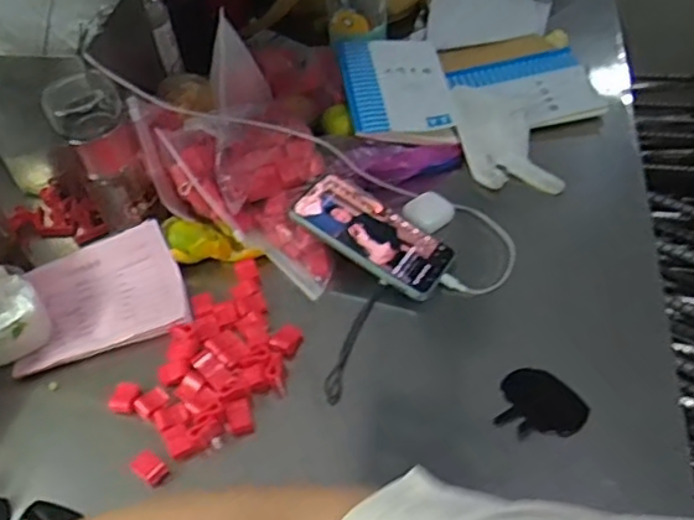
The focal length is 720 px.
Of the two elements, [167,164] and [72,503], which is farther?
[167,164]

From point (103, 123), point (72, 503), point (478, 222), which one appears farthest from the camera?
point (478, 222)

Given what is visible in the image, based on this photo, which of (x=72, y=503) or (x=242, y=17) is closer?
(x=72, y=503)

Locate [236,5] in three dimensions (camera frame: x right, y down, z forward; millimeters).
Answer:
(-157, -360, 1024)

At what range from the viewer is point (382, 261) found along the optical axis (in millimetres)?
693

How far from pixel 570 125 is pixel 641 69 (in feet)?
2.31

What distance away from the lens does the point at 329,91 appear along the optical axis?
0.85 m

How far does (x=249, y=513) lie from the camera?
374mm

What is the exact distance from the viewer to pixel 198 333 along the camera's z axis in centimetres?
69.2

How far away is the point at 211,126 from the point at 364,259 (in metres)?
0.22

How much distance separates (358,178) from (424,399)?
0.46 meters

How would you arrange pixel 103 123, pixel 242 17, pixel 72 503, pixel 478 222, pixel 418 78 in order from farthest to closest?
pixel 242 17, pixel 418 78, pixel 478 222, pixel 103 123, pixel 72 503

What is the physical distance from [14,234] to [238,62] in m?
0.30

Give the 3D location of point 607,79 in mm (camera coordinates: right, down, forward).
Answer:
(336, -232, 933)

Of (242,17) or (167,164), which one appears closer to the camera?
(167,164)

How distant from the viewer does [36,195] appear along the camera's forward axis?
84.3cm

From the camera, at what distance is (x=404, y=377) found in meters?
1.11

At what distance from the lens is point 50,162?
82.5 centimetres

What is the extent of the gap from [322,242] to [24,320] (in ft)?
0.96

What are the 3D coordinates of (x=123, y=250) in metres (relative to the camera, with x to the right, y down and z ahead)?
(-0.231, -0.010, 0.749)

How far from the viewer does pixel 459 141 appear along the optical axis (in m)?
0.81

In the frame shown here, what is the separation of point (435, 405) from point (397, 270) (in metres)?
0.47

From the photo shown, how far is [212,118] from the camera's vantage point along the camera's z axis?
753 millimetres
